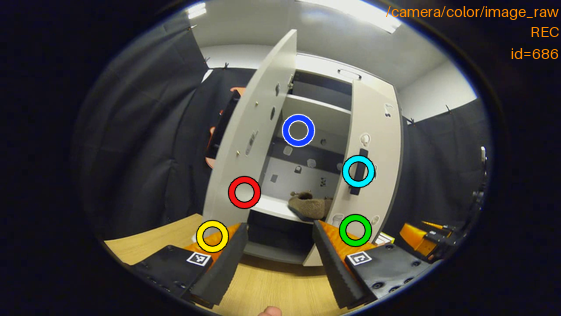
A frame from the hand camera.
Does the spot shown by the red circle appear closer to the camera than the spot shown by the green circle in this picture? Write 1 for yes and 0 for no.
1

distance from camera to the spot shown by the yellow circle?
The camera is 4.0 inches from the spot shown by the yellow circle.

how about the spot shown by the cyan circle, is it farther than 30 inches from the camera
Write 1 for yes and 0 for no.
0

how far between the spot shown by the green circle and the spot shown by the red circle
About 15.3 inches.

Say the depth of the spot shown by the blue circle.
28.2 inches, roughly.

